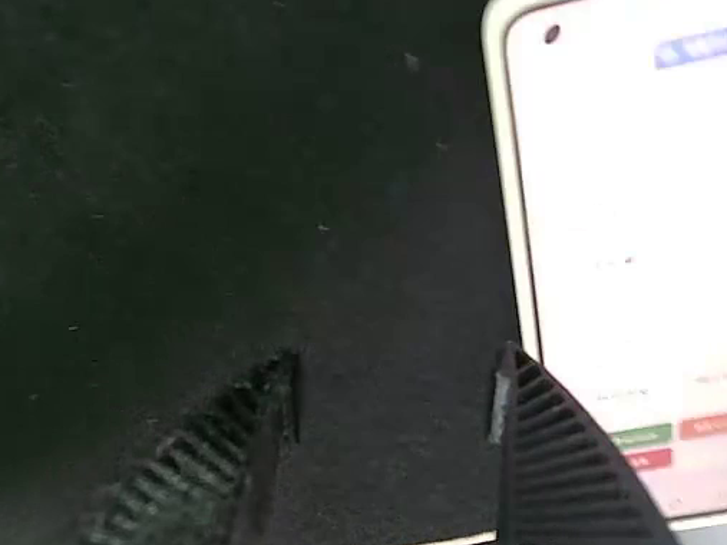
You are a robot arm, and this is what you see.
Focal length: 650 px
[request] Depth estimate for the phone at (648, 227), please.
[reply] 16.6cm
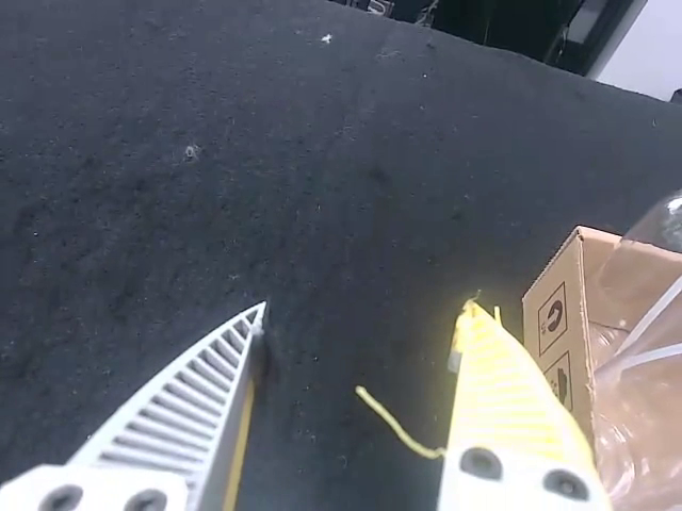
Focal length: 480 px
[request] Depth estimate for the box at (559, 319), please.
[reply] 18.1cm
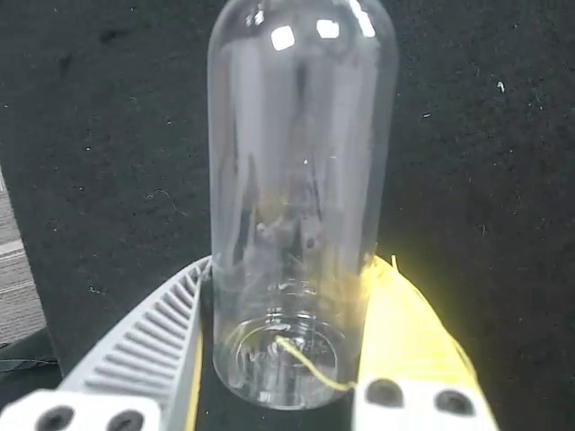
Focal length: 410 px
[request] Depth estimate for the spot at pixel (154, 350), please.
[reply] 9.5cm
